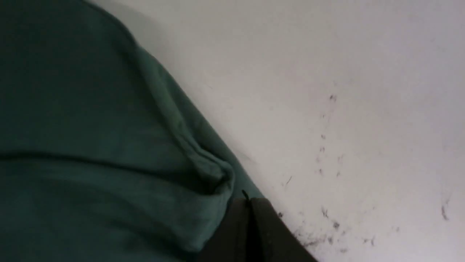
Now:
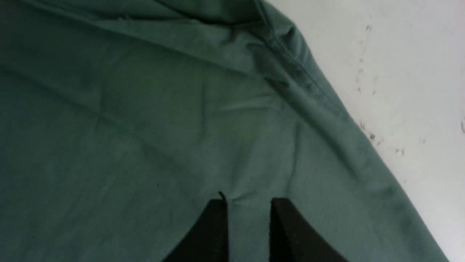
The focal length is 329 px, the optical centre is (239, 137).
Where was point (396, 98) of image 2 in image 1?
[367, 177]
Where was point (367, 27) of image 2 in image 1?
[331, 96]
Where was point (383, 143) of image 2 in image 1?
[353, 229]
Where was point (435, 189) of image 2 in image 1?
out of view
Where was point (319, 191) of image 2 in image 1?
out of view
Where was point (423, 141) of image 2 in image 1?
[400, 226]
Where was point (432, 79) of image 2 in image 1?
[410, 154]
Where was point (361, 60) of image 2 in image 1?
[324, 135]
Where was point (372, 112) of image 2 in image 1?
[338, 195]
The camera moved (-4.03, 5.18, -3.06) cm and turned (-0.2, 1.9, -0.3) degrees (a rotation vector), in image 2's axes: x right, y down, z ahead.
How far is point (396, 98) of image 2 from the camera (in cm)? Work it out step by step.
In image 1: (367, 177)
Lens distortion: small
With the camera's turn undone = (367, 177) rotated by (0.2, -1.9, 0.3) degrees = (354, 176)
Shift in y = 176 - 98 = 78 px
Pixels from centre = 176 - 137 = 39 px
Depth = (focal length * move down - pixels from centre * move ahead) / shift = (329 * 5.18 - 39 * (-3.06)) / 78 = (1704.22 - (-119.34)) / 78 = 1823.56 / 78 = 23.4 cm
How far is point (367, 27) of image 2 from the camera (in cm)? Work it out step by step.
In image 1: (331, 96)
Lens distortion: small
With the camera's turn undone = (331, 96) rotated by (0.2, -1.9, 0.3) degrees = (320, 96)
Shift in y = 96 - 27 = 69 px
Pixels from centre = 96 - 137 = -41 px
Depth = (focal length * move down - pixels from centre * move ahead) / shift = (329 * 5.18 - (-41) * (-3.06)) / 69 = (1704.22 - 125.46) / 69 = 1578.76 / 69 = 22.9 cm
